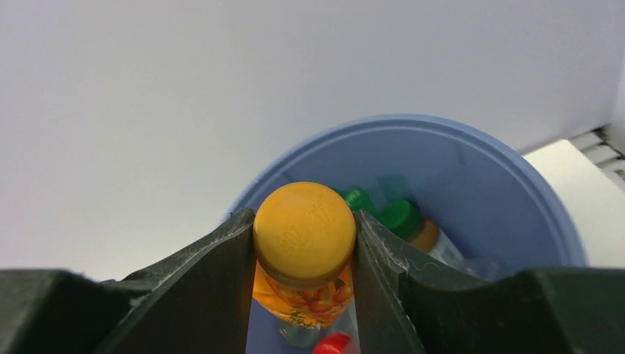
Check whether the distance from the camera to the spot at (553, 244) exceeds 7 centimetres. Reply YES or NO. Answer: YES
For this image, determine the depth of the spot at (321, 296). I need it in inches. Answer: 4.9 inches
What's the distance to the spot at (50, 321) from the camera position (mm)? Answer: 33 millimetres
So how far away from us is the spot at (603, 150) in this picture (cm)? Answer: 43.3 centimetres
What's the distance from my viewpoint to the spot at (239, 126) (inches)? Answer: 14.6 inches
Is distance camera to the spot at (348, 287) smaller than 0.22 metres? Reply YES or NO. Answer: YES
